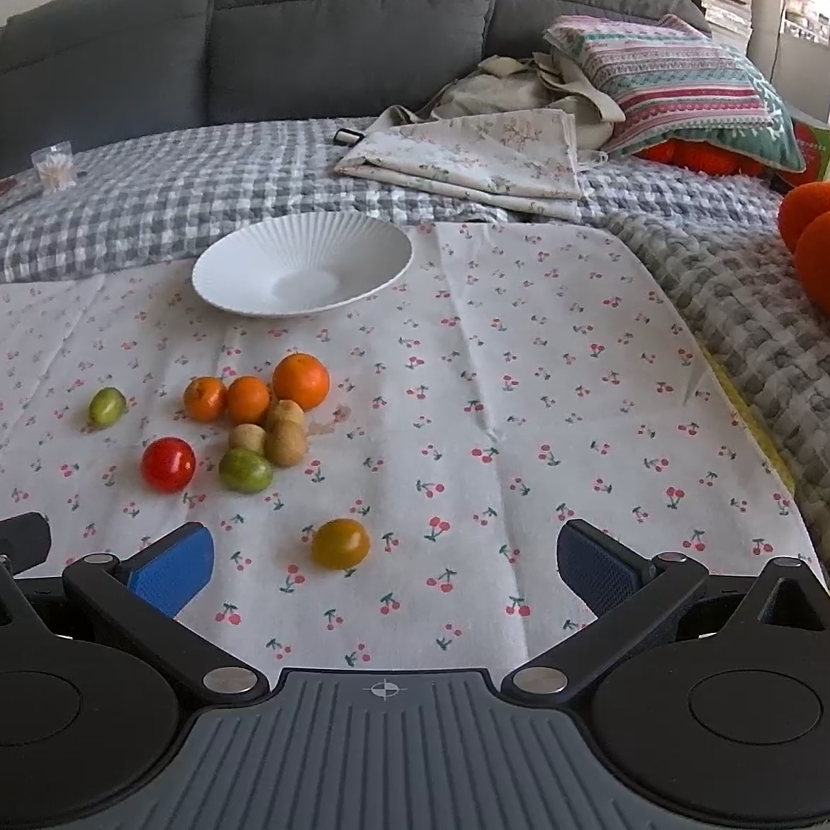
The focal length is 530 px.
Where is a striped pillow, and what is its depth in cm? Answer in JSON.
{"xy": [668, 85], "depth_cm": 59.6}
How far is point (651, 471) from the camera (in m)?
0.32
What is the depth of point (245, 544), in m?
0.30
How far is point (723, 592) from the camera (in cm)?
7.5
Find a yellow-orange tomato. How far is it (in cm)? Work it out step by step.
Location: (341, 544)
Edges: (310, 544), (370, 544)
Span in pixels = 370 - 310 = 60 px
Physical span ~ 3.3 cm
Depth = focal length * physical span / span in pixels = 530 * 3.3 / 60 = 29.1 cm
